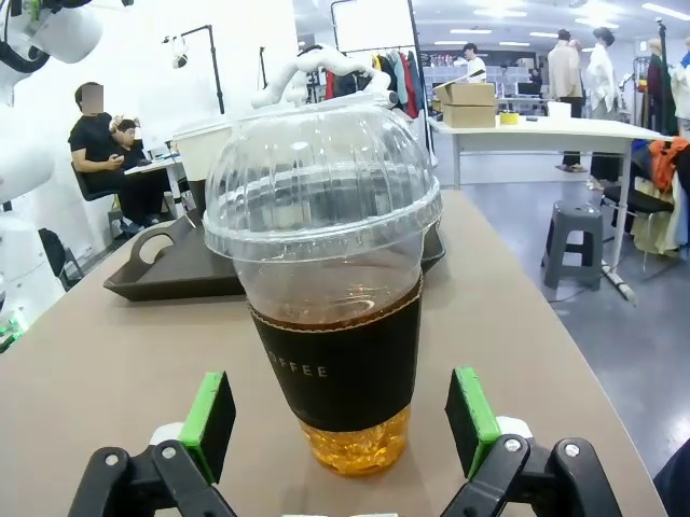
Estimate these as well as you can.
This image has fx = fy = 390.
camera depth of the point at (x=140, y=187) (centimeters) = 270
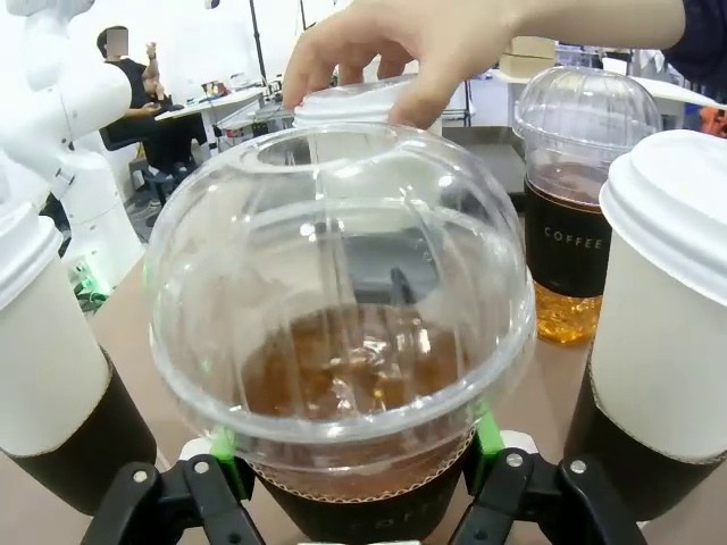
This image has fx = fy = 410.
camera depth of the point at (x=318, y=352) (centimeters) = 8
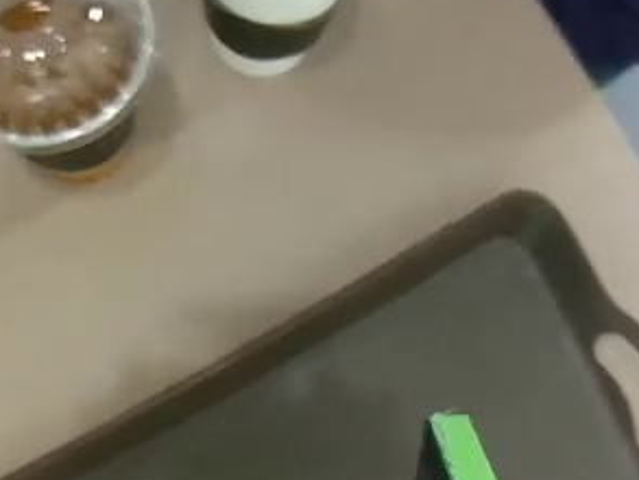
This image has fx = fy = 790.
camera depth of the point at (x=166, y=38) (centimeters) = 45
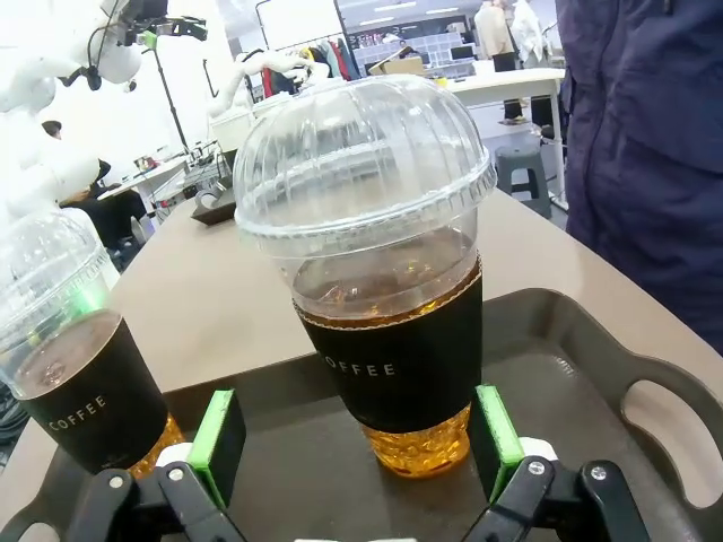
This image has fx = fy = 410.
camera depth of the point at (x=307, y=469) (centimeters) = 22
